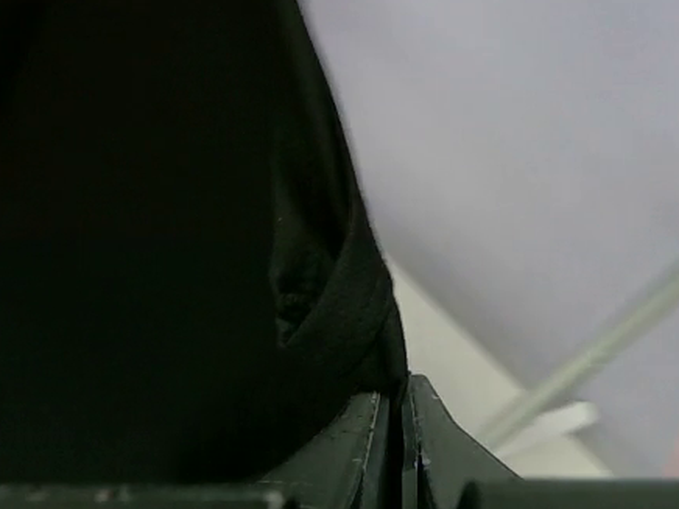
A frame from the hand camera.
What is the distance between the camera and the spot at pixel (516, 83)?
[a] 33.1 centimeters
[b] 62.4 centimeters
[b]
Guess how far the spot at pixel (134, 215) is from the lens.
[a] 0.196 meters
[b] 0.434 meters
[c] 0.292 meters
[a]
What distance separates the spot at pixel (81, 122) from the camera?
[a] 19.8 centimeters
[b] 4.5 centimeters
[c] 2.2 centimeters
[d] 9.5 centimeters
[a]
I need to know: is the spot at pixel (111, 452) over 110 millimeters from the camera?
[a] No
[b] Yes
[b]
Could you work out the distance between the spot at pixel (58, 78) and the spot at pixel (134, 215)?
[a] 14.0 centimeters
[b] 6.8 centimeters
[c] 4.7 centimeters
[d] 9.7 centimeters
[c]
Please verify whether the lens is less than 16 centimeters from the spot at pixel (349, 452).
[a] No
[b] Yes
[b]
